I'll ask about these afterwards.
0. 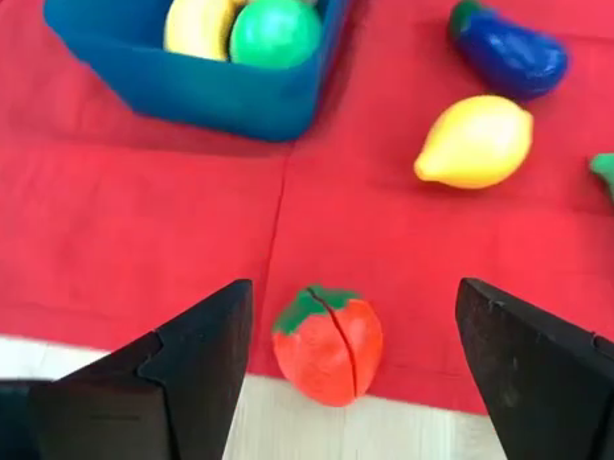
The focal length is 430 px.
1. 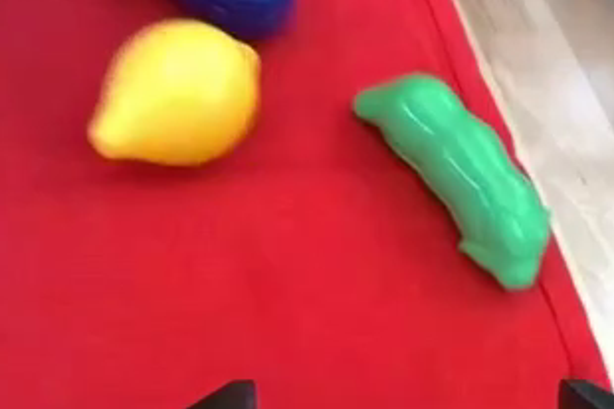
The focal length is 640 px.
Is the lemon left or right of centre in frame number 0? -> Right
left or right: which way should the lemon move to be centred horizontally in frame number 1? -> Right
